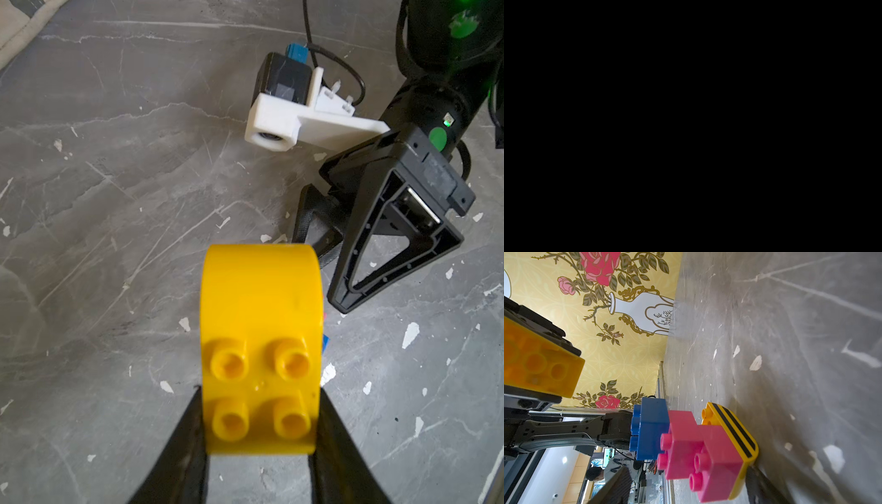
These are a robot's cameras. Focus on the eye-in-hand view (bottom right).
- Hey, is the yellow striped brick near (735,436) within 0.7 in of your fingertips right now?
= no
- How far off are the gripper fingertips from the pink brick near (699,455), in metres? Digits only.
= 0.025
